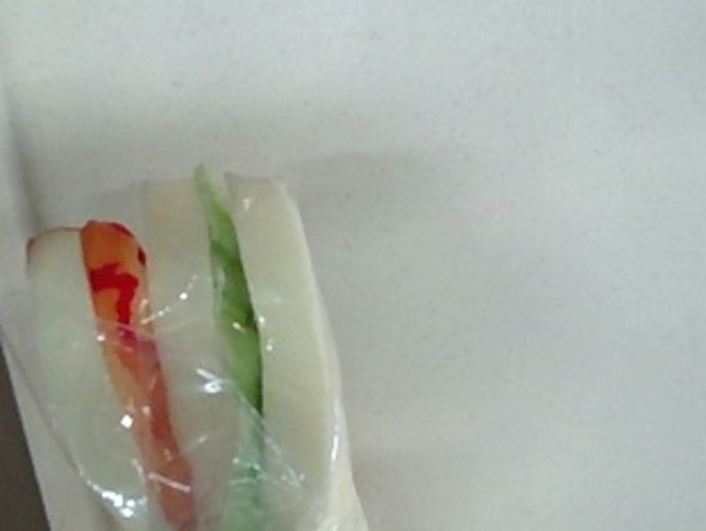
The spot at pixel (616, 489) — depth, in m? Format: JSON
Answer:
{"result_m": 0.238}
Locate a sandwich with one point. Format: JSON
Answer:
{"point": [187, 398]}
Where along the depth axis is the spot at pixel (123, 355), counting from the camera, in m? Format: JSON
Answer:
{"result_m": 0.134}
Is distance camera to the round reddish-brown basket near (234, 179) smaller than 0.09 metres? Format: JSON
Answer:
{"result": null}
